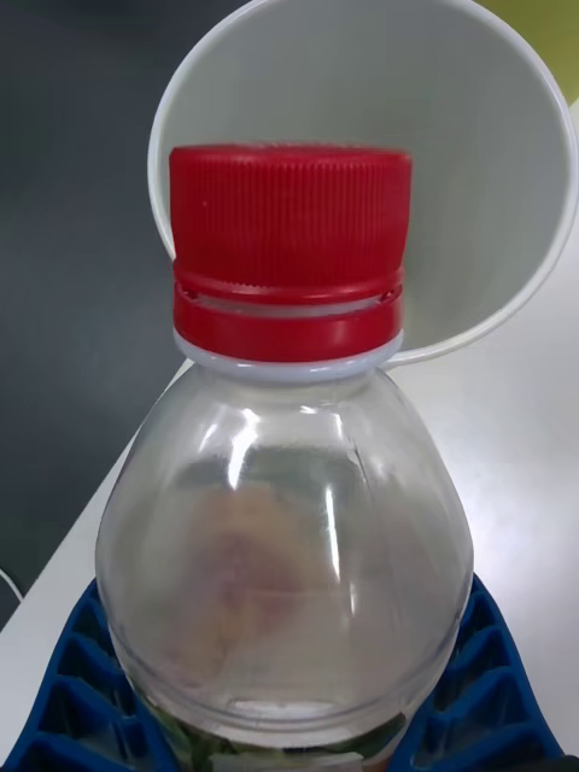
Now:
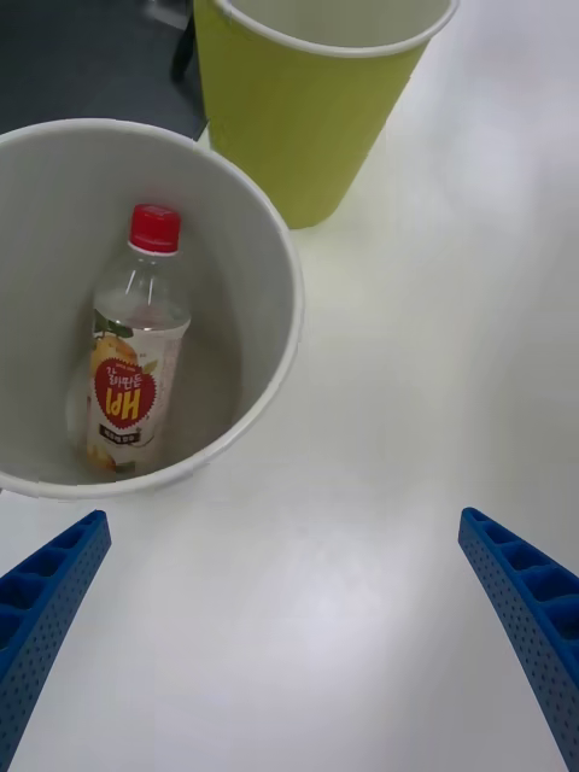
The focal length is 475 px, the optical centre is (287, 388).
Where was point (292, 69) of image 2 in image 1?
out of view
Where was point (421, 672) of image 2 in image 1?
[562, 617]
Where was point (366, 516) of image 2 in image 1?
[532, 455]
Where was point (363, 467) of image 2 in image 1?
[538, 404]
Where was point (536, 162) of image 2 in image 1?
out of view
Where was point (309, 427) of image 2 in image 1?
[486, 353]
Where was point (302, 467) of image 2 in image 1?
[472, 392]
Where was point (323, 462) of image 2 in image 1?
[496, 392]
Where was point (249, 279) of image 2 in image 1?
[488, 175]
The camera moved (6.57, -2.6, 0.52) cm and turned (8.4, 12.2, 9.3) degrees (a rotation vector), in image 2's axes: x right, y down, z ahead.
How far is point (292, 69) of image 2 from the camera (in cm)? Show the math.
Match in image 1: out of view, so can't triangulate
Depth: about 32.3 cm
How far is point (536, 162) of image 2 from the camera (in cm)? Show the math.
Match in image 1: out of view, so can't triangulate
Depth: about 62.7 cm
